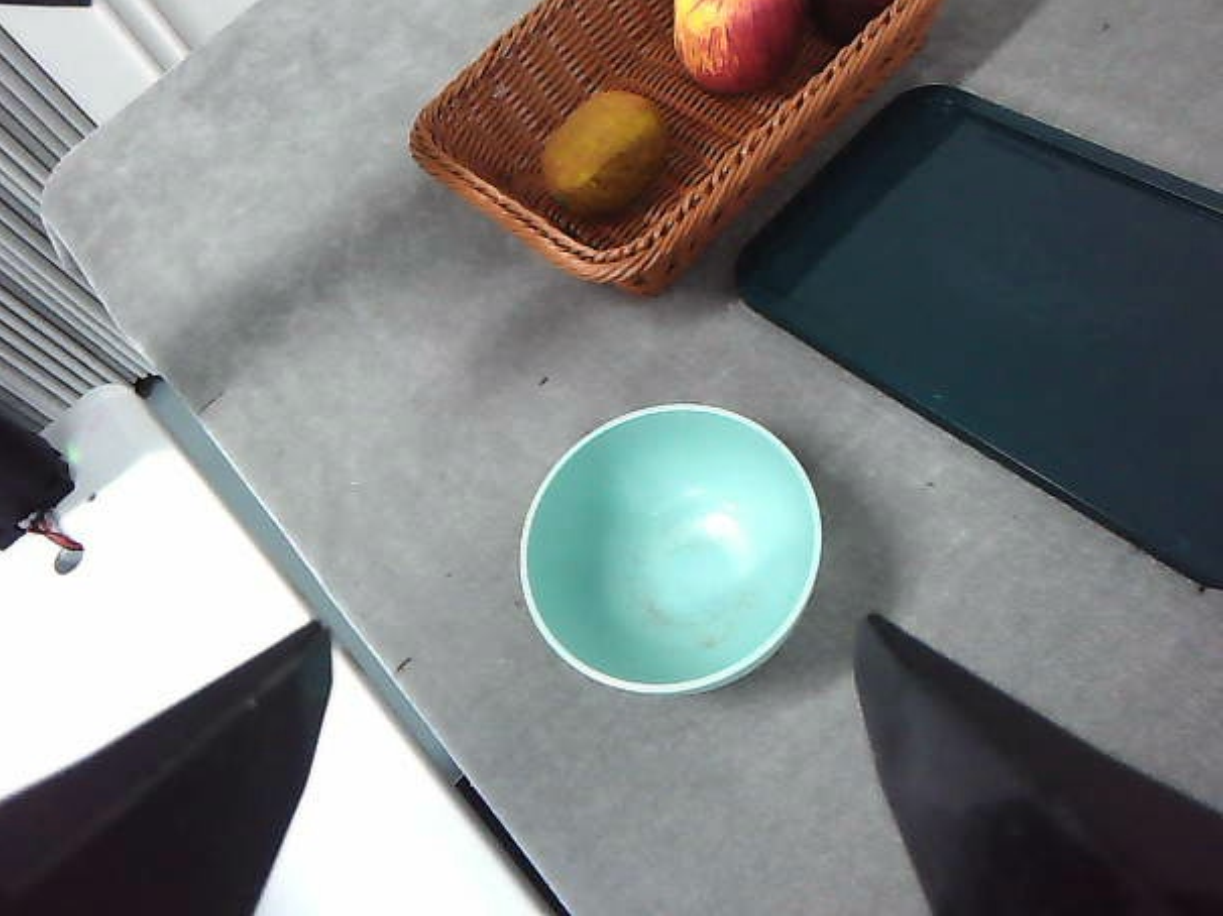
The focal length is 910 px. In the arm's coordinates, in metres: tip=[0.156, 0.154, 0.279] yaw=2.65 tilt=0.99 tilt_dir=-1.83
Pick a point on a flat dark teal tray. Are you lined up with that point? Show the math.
Flat dark teal tray: at (1022, 291)
Spot straight below the gripper: (822, 891)
Gap right in the picture ≈ 0.122 m
Gap up in the picture ≈ 0.241 m
Picture right, in the arm's axes = (cos(yaw), sin(yaw)) = (cos(2.65), sin(2.65)) = (-0.882, 0.472)
Picture up, in the arm's axes = (-sin(yaw), cos(yaw)) = (-0.472, -0.882)
Move = gap right × picture right + gap up × picture up = 0.122 × (-0.882, 0.472) + 0.241 × (-0.472, -0.882) = (-0.221, -0.155) m
New position = tip + move = (0.156, 0.154) + (-0.221, -0.155) = (-0.065, -0.001) m
Length of the move = √((-0.221)² + (-0.155)²) = 0.270 m
Lined up (within 0.02 m)? 0.270 ≥ 0.02, so no
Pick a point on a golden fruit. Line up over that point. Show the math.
Golden fruit: at (604, 148)
Spot straight below the gripper: (822, 891)
Gap right in the picture ≈ -0.059 m
Gap up in the picture ≈ 0.336 m
Picture right, in the arm's axes = (cos(yaw), sin(yaw)) = (cos(2.65), sin(2.65)) = (-0.882, 0.472)
Picture up, in the arm's axes = (-sin(yaw), cos(yaw)) = (-0.472, -0.882)
Move = gap right × picture right + gap up × picture up = -0.059 × (-0.882, 0.472) + 0.336 × (-0.472, -0.882) = (-0.107, -0.324) m
New position = tip + move = (0.156, 0.154) + (-0.107, -0.324) = (0.049, -0.170) m
Length of the move = √((-0.107)² + (-0.324)²) = 0.341 m
Already lined up (within 0.02 m)? 0.341 ≥ 0.02, so no
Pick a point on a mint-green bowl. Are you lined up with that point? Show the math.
Mint-green bowl: at (671, 547)
Spot straight below the gripper: (822, 891)
Gap right in the picture ≈ -0.048 m
Gap up in the picture ≈ 0.138 m
Picture right, in the arm's axes = (cos(yaw), sin(yaw)) = (cos(2.65), sin(2.65)) = (-0.882, 0.472)
Picture up, in the arm's axes = (-sin(yaw), cos(yaw)) = (-0.472, -0.882)
Move = gap right × picture right + gap up × picture up = -0.048 × (-0.882, 0.472) + 0.138 × (-0.472, -0.882) = (-0.023, -0.144) m
New position = tip + move = (0.156, 0.154) + (-0.023, -0.144) = (0.133, 0.010) m
Length of the move = √((-0.023)² + (-0.144)²) = 0.146 m
Lined up (within 0.02 m)? 0.146 ≥ 0.02, so no
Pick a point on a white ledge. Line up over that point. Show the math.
White ledge: at (154, 614)
Spot straight below the gripper: (822, 891)
Gap right in the picture ≈ -0.324 m
Gap up in the picture ≈ 0.136 m
Picture right, in the arm's axes = (cos(yaw), sin(yaw)) = (cos(2.65), sin(2.65)) = (-0.882, 0.472)
Picture up, in the arm's axes = (-sin(yaw), cos(yaw)) = (-0.472, -0.882)
Move = gap right × picture right + gap up × picture up = -0.324 × (-0.882, 0.472) + 0.136 × (-0.472, -0.882) = (0.222, -0.273) m
New position = tip + move = (0.156, 0.154) + (0.222, -0.273) = (0.378, -0.119) m
Length of the move = √(0.222² + (-0.273)²) = 0.352 m
Already lined up (within 0.02 m)? 0.352 ≥ 0.02, so no
